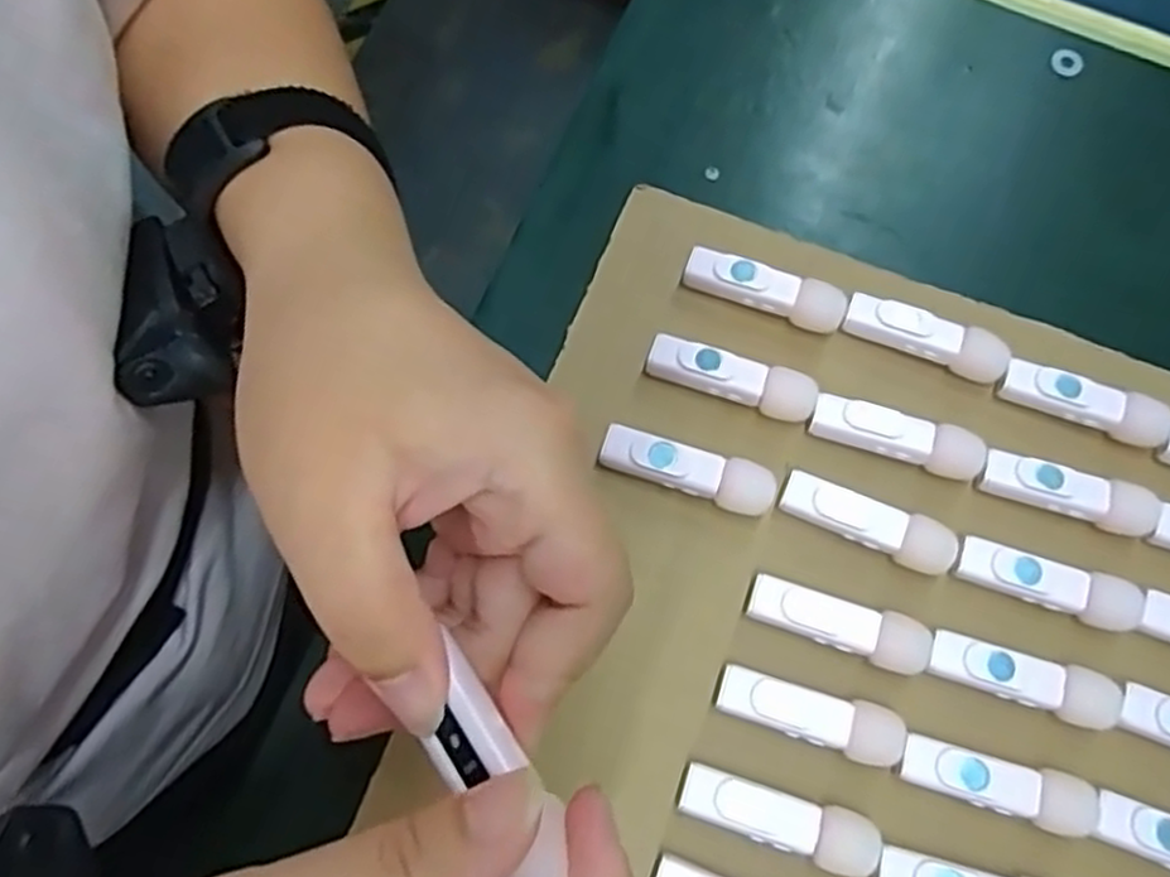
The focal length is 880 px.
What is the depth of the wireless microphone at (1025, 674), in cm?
30.6
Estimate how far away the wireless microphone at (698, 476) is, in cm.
32.7
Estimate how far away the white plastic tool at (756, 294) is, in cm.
35.4
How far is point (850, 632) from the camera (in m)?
0.30
